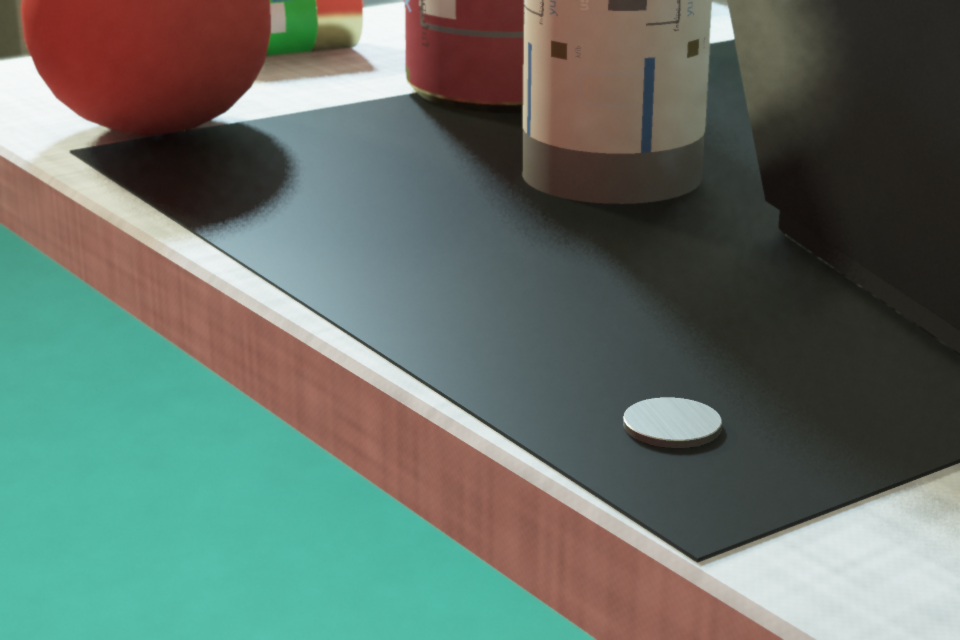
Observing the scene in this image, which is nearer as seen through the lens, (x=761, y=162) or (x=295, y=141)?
(x=761, y=162)

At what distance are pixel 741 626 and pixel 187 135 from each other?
1.025ft

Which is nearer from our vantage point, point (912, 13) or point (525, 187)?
point (912, 13)

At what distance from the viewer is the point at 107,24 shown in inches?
19.51

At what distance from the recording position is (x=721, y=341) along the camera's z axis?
0.383m

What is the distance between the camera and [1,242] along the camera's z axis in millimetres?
2689

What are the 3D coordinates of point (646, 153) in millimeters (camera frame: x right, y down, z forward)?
(47, -47, 470)

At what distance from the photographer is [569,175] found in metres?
0.476

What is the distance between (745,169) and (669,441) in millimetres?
192

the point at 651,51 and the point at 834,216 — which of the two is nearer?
the point at 834,216

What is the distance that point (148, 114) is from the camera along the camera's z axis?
1.686ft

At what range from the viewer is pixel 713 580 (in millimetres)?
289

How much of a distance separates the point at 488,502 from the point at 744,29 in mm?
154

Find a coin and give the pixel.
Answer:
(672, 422)

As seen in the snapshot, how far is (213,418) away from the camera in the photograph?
208.9 centimetres

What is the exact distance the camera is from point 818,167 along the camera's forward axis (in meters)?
0.410

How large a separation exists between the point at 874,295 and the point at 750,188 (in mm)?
91

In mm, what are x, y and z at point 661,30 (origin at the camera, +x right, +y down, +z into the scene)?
(50, -80, 458)
